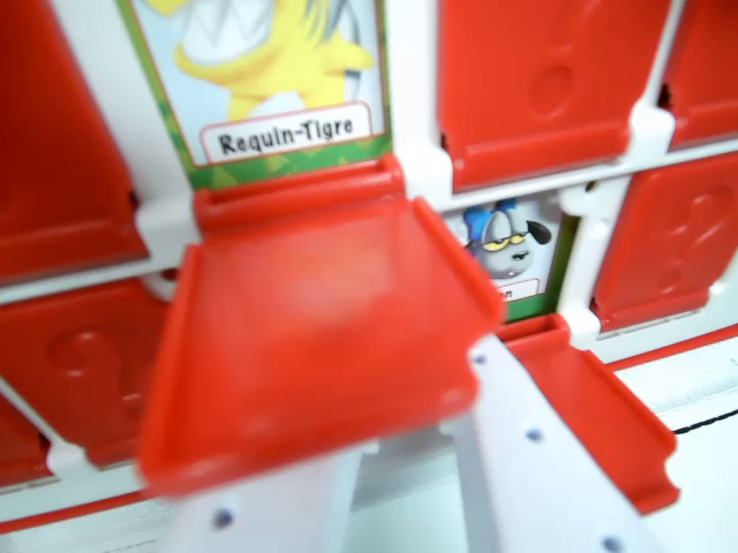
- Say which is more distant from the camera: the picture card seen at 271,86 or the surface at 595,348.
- The surface at 595,348
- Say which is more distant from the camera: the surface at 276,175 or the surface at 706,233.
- The surface at 706,233
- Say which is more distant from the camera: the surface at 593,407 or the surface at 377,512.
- The surface at 377,512
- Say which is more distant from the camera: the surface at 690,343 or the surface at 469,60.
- The surface at 690,343
